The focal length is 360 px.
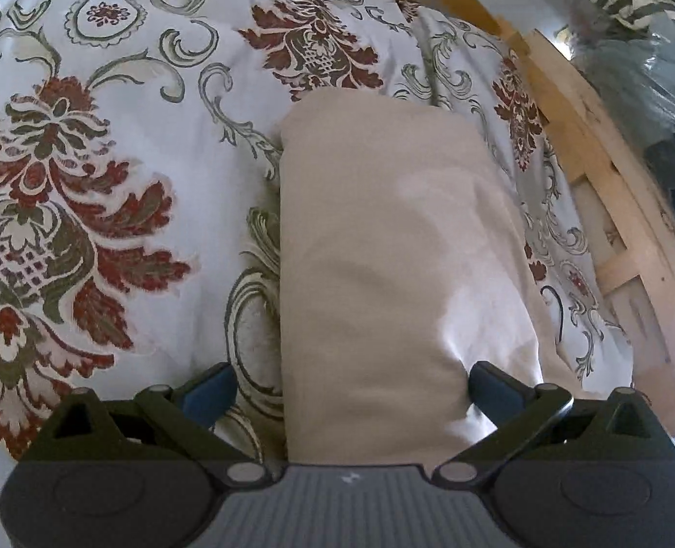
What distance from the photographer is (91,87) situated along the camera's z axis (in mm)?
160

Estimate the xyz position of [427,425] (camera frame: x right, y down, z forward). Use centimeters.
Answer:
(3.3, 5.6, 12.3)

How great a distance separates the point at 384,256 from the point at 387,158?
0.214 ft

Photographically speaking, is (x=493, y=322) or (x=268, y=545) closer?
(x=268, y=545)

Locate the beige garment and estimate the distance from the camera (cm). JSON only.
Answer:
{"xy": [392, 254], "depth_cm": 15.6}

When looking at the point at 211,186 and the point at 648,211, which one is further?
the point at 648,211

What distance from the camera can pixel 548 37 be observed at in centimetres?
62.1

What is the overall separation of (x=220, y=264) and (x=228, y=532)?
5.65 inches

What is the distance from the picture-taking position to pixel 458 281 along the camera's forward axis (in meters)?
0.162

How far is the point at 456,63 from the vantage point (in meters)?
0.411

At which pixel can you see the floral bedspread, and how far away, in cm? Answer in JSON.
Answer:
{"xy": [81, 185], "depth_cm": 14.1}

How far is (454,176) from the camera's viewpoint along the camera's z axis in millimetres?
203

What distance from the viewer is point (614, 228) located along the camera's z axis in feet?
1.492

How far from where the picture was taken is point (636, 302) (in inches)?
16.84

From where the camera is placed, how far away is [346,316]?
14.2 centimetres

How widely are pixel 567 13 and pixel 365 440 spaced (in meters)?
0.960

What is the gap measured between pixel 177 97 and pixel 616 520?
27.4cm

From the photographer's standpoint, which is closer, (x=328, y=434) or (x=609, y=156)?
(x=328, y=434)

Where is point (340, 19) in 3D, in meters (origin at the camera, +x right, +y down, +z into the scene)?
(0.000, -0.300, 0.348)
